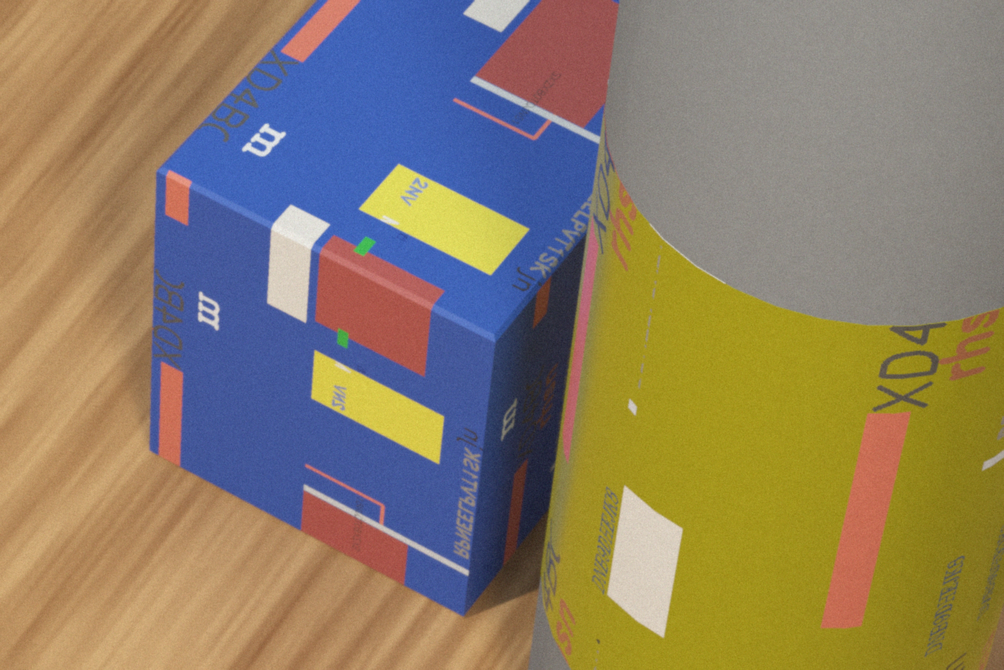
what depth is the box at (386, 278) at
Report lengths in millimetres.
about 709 mm

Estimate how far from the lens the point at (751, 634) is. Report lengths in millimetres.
about 666 mm

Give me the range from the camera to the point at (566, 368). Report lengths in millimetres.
about 746 mm

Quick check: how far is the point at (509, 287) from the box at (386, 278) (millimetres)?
about 20 mm

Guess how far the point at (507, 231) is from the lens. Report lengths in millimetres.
about 718 mm

